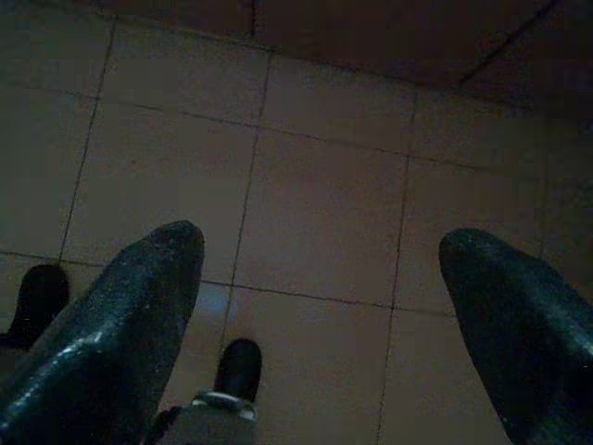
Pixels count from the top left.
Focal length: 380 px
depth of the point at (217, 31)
That's 681 mm.
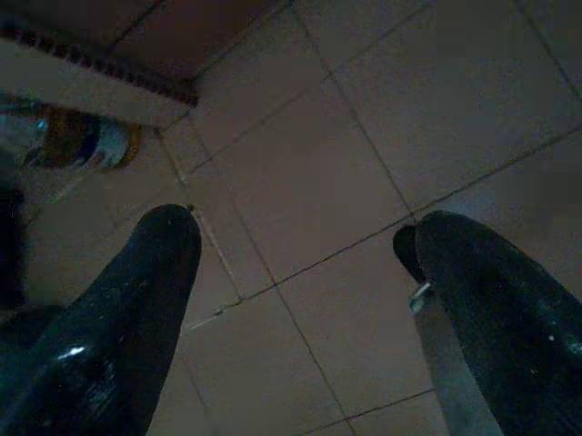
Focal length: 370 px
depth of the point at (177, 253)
That's 81 mm.
